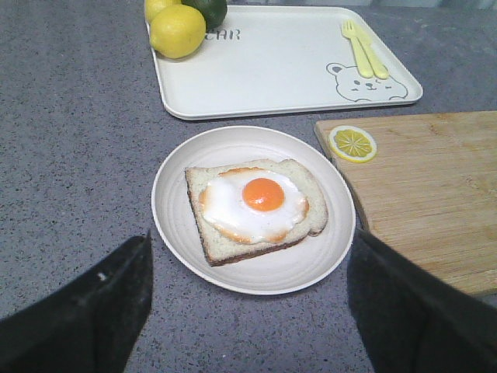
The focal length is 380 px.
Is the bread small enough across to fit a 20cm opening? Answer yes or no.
Yes
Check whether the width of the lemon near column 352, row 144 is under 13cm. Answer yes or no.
Yes
